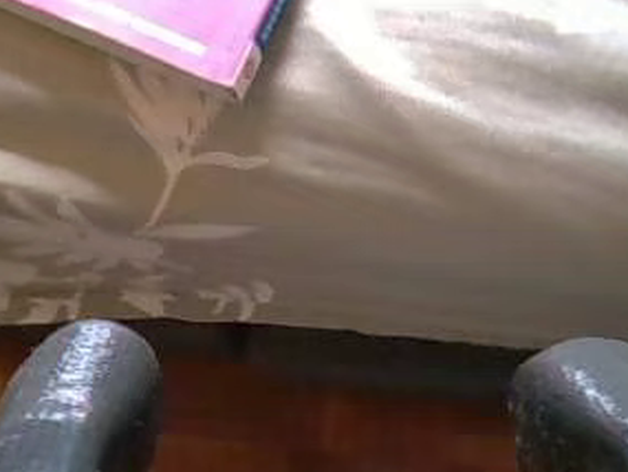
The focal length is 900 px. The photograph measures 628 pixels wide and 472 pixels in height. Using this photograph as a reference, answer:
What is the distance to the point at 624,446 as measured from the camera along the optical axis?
0.249ft

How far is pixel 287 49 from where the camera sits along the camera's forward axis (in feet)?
0.998

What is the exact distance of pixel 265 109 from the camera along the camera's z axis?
30.3 cm

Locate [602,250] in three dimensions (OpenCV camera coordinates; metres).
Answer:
(0.101, 0.006, 0.319)

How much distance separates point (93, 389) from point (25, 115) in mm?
249

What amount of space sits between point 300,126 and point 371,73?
2.9 centimetres

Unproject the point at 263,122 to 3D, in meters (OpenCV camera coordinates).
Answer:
(-0.017, -0.037, 0.303)

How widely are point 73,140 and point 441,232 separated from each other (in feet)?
0.435

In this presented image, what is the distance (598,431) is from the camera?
0.081 meters

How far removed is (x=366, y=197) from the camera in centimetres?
31.4

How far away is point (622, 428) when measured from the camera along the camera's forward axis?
0.078 m

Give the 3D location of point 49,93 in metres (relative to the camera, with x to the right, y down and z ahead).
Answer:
(-0.090, -0.048, 0.306)

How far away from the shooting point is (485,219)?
1.031ft

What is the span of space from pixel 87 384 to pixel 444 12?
9.92 inches

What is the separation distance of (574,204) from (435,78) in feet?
0.210

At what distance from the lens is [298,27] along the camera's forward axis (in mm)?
306

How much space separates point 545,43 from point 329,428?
0.481 meters

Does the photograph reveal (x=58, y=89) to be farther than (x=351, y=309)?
No

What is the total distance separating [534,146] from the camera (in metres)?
0.306
